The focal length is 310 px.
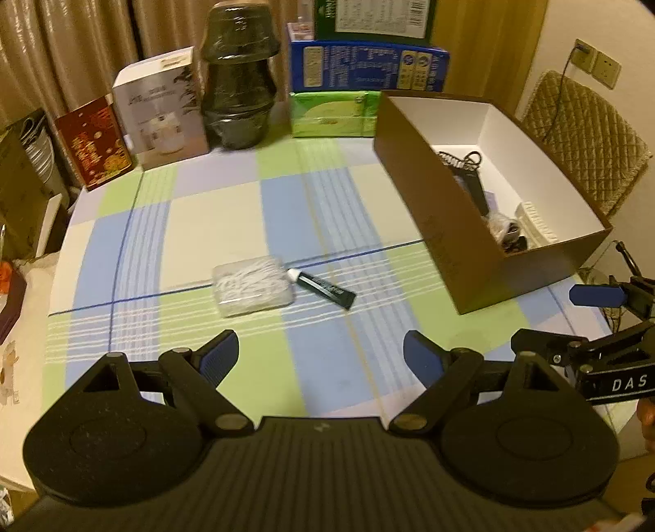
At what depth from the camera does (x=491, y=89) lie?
0.73 meters

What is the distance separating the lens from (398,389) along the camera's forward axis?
0.923 feet

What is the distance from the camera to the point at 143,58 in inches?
38.63

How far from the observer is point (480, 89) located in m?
0.73

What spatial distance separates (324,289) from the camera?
34.4 cm

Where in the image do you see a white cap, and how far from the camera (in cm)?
(293, 274), 35.0 cm

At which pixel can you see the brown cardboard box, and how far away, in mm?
(434,229), 362 mm

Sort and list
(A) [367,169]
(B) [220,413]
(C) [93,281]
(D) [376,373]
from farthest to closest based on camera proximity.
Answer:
(A) [367,169]
(C) [93,281]
(D) [376,373]
(B) [220,413]

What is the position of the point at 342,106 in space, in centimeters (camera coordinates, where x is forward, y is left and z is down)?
(48.3, -3.5, -26.9)

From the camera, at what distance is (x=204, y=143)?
486mm

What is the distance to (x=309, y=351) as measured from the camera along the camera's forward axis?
1.008 feet

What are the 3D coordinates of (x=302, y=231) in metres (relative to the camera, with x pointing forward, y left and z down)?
(0.404, 0.026, -0.040)

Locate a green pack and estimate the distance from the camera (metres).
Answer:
(332,115), 0.495 metres

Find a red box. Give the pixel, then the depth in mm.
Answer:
(94,143), 385 mm

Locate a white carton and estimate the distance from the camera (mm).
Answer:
(162, 109), 400 mm

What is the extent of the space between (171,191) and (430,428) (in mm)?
495

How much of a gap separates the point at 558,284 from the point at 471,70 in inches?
25.85

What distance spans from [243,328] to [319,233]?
16.0 cm

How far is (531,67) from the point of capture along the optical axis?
67.3 centimetres

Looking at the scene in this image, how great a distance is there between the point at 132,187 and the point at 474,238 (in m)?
0.53

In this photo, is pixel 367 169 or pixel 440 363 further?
pixel 367 169

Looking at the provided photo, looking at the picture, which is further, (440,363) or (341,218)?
(341,218)
